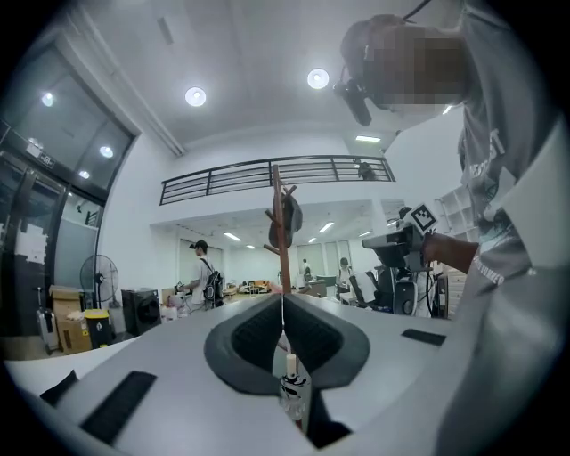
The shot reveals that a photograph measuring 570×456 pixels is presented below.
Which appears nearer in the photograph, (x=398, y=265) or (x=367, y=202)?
(x=398, y=265)

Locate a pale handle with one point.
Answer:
(291, 364)

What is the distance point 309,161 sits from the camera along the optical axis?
295.6cm

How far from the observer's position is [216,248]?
623.4 centimetres

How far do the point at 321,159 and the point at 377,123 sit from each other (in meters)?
3.023

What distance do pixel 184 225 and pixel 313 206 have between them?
3892mm

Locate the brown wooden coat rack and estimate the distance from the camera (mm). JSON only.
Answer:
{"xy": [283, 259], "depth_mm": 488}

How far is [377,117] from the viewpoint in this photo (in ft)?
10.223

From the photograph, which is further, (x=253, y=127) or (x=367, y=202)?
(x=253, y=127)

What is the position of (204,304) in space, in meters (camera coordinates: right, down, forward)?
(-1.063, 1.025, 1.526)

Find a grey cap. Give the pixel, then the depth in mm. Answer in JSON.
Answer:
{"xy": [289, 215], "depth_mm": 533}

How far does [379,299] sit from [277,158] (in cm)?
338.0

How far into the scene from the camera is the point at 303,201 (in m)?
2.531

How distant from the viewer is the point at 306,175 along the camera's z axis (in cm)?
285.1

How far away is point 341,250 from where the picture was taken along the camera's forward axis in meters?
6.955

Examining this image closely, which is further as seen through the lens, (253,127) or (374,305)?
(253,127)

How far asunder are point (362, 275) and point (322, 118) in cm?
412.9

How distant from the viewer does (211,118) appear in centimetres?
274.9

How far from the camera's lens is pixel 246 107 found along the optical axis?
8.870ft

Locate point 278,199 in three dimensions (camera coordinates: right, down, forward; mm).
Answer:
(-20, -118, 548)
